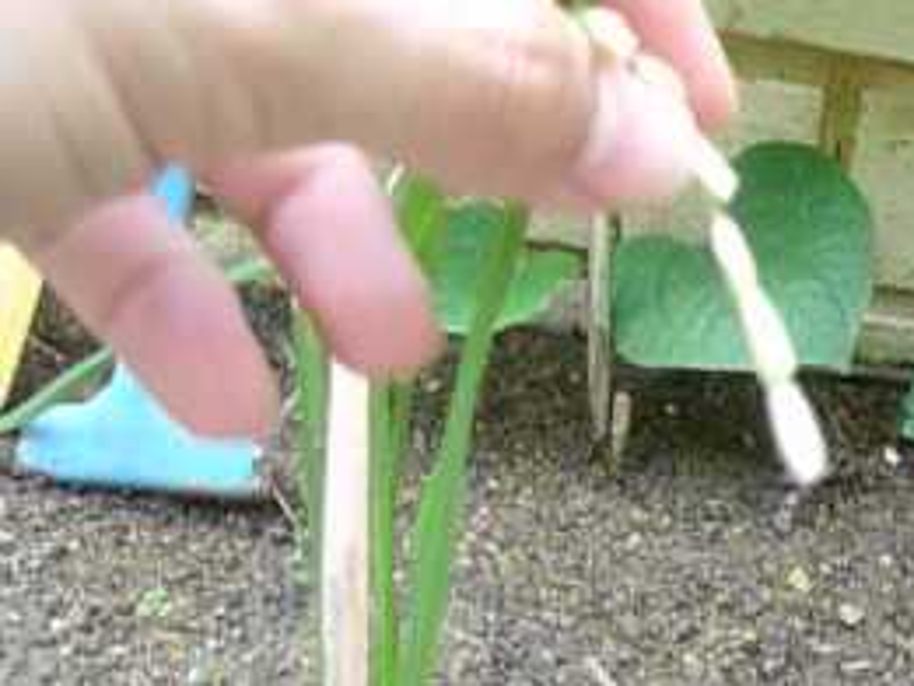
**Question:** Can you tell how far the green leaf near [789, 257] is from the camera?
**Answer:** Approx. 832 millimeters.

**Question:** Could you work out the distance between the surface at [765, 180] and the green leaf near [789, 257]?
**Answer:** Approx. 23 millimeters.

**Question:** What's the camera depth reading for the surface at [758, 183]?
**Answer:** Approx. 845 millimeters.

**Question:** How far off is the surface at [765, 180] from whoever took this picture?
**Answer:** Approx. 845 millimeters.

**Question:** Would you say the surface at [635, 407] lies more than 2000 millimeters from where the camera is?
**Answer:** No.

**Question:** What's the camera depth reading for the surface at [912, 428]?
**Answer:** Approx. 861 millimeters.

